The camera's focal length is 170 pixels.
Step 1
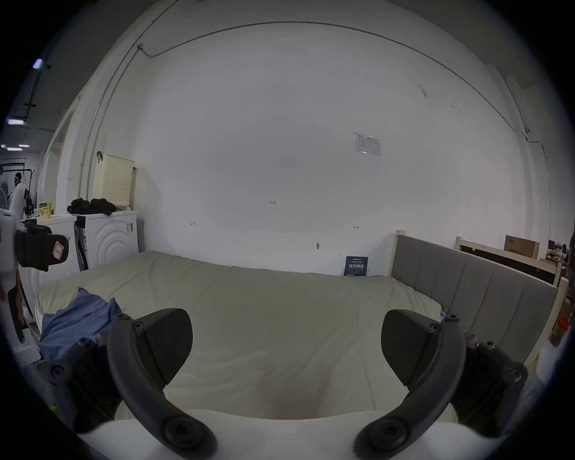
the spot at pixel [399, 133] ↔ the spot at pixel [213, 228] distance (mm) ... 1684
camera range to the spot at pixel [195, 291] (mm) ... 704
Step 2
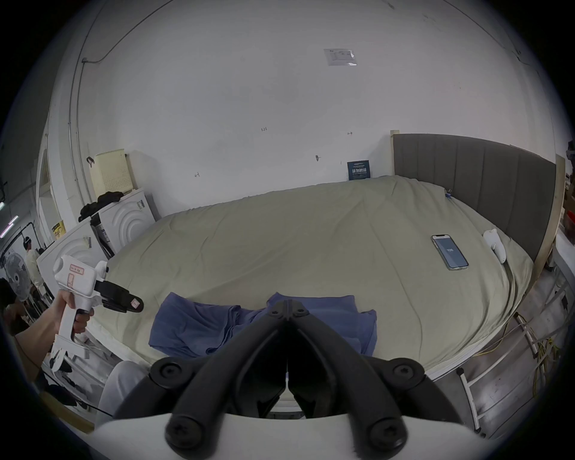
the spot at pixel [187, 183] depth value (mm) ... 1295
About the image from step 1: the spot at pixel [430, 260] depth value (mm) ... 677
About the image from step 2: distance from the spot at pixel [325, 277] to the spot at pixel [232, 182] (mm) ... 1156
